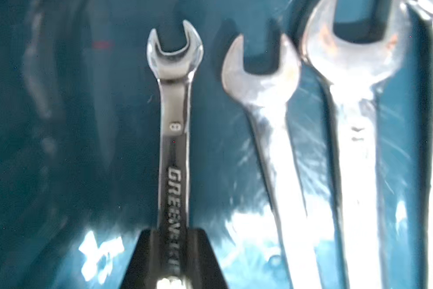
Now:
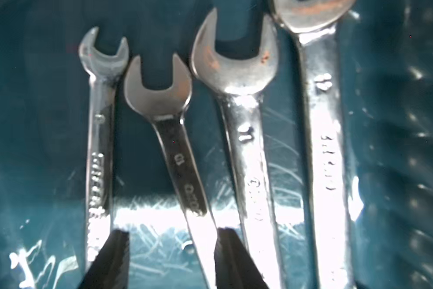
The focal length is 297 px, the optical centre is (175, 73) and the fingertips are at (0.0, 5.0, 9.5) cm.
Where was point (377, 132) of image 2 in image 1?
out of view
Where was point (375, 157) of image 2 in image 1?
out of view
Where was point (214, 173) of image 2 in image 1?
[309, 176]
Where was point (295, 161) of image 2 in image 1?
[406, 167]
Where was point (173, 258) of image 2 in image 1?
[256, 267]
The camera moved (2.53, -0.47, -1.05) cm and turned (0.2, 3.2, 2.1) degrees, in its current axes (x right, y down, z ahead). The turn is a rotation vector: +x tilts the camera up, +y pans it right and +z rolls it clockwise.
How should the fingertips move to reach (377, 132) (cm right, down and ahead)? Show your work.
In image 1: out of view, so can't triangulate
Estimated depth ≈ 10.1 cm
Right of the camera = (x - centre x) * depth / focal length = (377 - 175) * 10.1 / 297 = 6.9 cm
Down from the camera = (y - centre y) * depth / focal length = (132 - 73) * 10.1 / 297 = 2.0 cm
Offset = (right, down, depth) - fingertips = (6.9, 2.0, 10.1) - (0.0, 5.0, 9.5) = (6.9, -3.0, 0.6) cm
Would closing now pinch that exact spot? no
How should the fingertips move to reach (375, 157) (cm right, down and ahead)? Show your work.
In image 1: out of view, so can't triangulate
Estimated depth ≈ 10.3 cm
Right of the camera ≈ 7.0 cm
Down from the camera ≈ 2.7 cm
Offset = (right, down, depth) - fingertips = (7.0, 2.7, 10.3) - (0.0, 5.0, 9.5) = (7.0, -2.3, 0.8) cm
Would closing now pinch that exact spot? no
